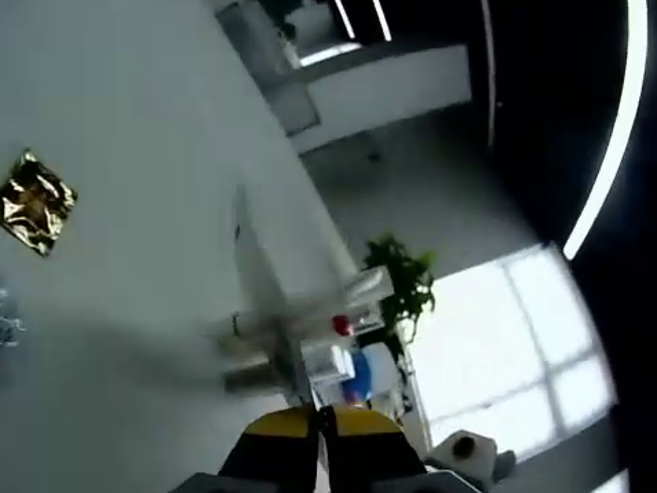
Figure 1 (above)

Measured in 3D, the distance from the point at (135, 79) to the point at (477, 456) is 57 cm.
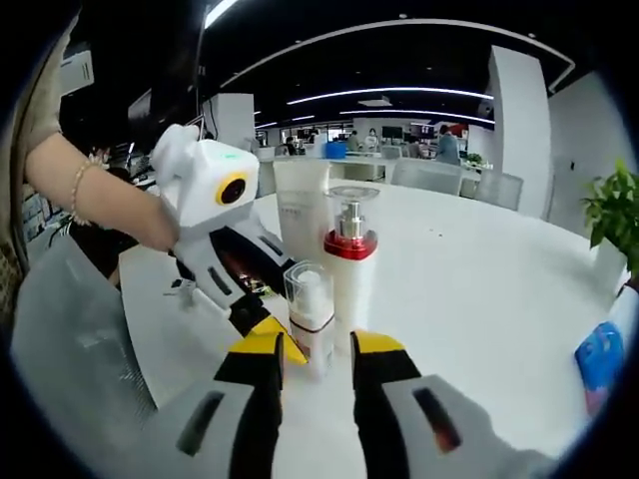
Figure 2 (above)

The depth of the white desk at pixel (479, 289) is 26 cm.
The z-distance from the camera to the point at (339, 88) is 408 cm.
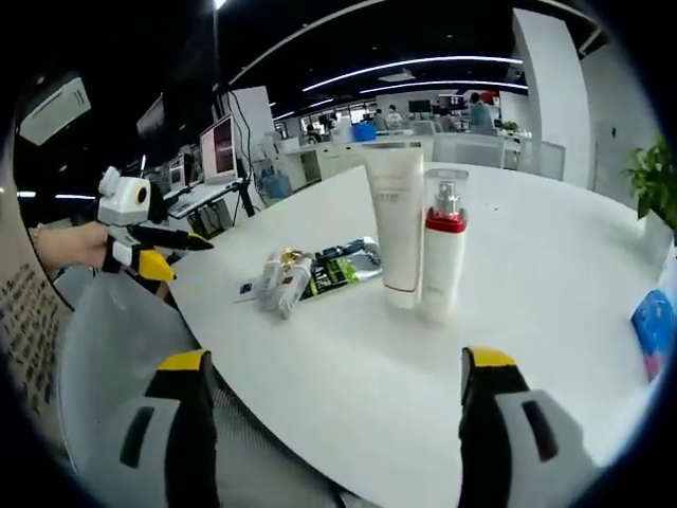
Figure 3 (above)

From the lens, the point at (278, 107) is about 471 cm away.
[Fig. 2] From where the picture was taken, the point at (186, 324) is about 23 cm away.
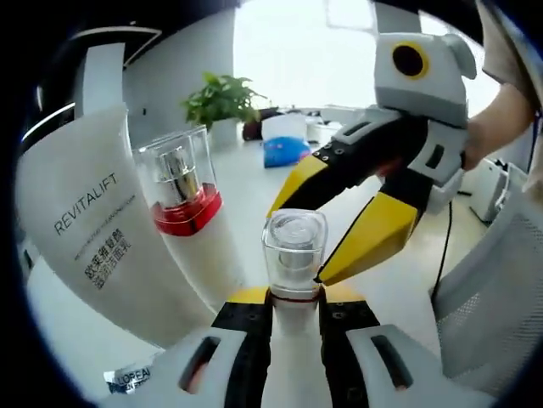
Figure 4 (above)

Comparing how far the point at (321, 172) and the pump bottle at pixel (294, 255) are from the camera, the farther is the point at (321, 172).
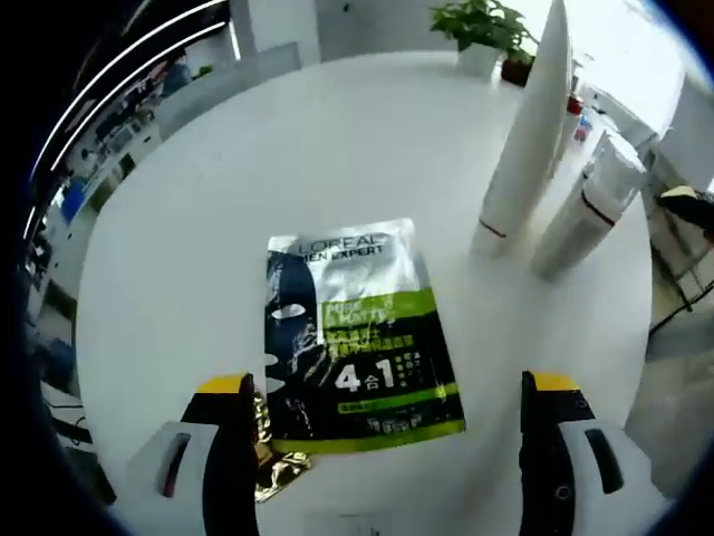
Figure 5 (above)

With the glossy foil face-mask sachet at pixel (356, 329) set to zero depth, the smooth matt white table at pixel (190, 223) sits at 6 cm.
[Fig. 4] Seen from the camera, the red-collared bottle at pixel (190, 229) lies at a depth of 8 cm.
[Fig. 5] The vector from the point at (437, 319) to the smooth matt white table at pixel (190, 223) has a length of 28 cm.
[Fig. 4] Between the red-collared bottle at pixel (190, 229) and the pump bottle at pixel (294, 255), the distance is 5 cm.
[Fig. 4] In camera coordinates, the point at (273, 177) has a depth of 42 cm.
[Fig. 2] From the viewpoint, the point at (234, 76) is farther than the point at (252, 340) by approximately 292 cm.
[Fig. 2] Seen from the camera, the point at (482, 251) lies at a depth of 36 cm.
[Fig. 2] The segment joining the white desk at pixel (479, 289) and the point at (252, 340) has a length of 34 cm.
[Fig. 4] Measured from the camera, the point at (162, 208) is 7 cm away.
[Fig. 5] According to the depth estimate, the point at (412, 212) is 19 cm from the camera.
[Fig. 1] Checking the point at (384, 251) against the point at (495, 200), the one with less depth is the point at (384, 251).
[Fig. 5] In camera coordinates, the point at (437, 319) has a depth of 15 cm.
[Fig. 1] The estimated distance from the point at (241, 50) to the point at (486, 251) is 243 cm.
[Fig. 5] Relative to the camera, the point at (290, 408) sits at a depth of 12 cm.
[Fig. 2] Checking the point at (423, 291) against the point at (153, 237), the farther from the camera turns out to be the point at (423, 291).
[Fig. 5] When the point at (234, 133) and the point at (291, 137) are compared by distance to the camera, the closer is the point at (291, 137).
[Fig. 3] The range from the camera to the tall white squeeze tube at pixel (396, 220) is 21 cm.
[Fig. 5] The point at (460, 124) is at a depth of 29 cm.
